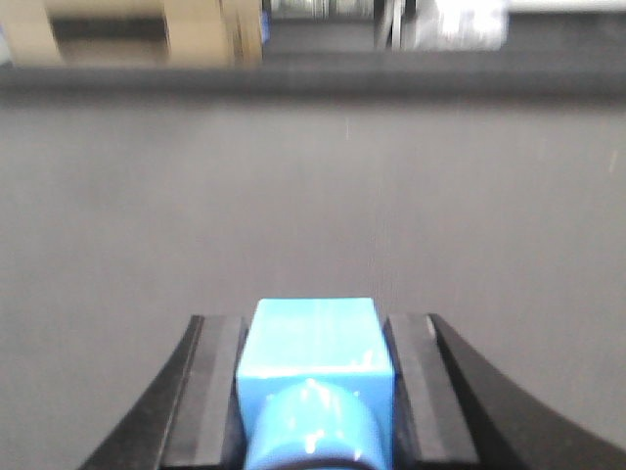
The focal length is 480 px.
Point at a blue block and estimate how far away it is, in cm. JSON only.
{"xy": [316, 361], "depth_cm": 9.5}
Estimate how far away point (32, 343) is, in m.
0.453
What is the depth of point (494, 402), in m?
0.079
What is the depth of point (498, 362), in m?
0.406
